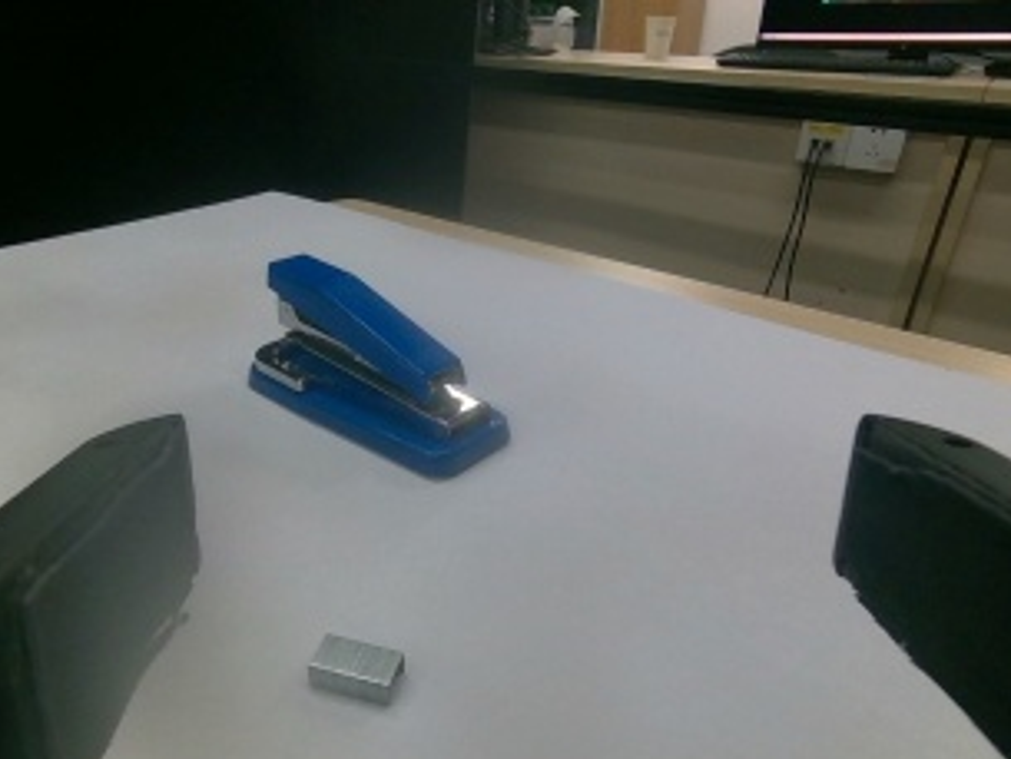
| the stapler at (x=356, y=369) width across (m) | 0.059 |
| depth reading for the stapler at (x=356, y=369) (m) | 0.322 |
